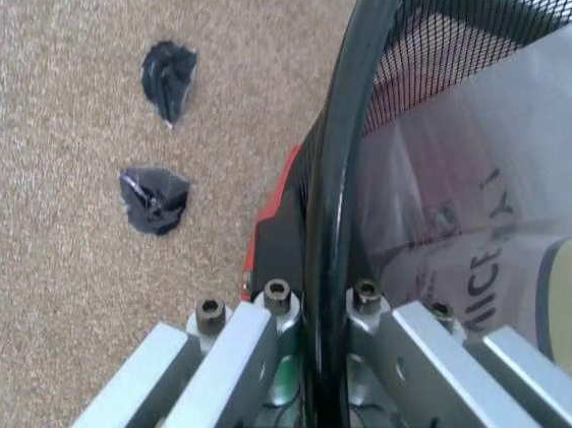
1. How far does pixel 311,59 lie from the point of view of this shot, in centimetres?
38.1 cm.
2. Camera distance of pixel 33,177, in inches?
10.9 in.
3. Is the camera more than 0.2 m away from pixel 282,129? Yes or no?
Yes.
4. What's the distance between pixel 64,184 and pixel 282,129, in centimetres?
21.5 cm.
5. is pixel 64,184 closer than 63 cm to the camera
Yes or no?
Yes.
